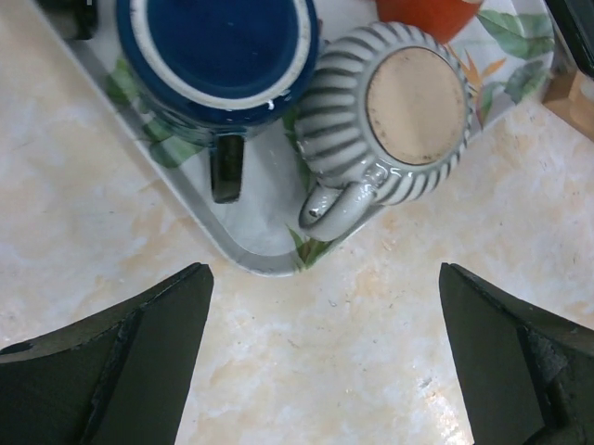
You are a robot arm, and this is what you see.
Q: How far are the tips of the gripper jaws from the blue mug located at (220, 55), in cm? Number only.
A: 9.9
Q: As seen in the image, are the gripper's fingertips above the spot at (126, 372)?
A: yes
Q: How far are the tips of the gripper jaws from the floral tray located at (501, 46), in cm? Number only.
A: 27.0
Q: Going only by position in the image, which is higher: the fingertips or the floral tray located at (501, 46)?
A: the floral tray located at (501, 46)
